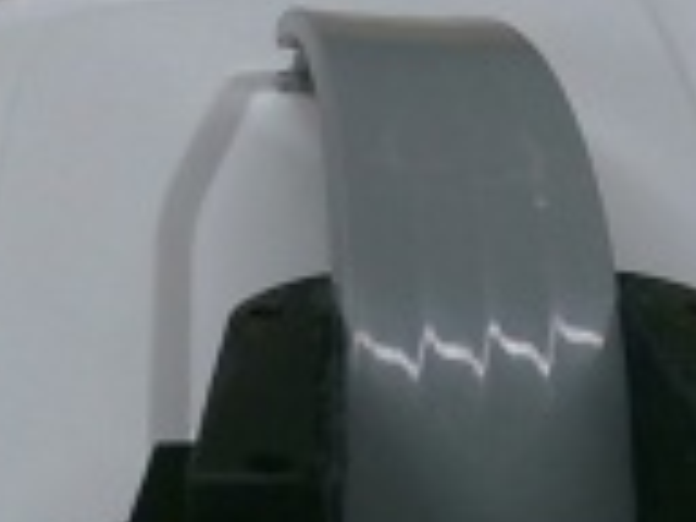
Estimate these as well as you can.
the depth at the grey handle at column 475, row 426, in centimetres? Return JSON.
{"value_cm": 8.9}
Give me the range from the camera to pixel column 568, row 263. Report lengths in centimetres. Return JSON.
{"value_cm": 9.6}
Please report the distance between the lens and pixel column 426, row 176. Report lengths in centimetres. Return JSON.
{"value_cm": 10.8}
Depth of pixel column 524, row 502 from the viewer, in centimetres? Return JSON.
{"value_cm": 8.8}
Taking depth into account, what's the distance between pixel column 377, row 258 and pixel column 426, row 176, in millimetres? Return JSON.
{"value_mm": 14}
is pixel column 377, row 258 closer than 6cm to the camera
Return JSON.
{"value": false}
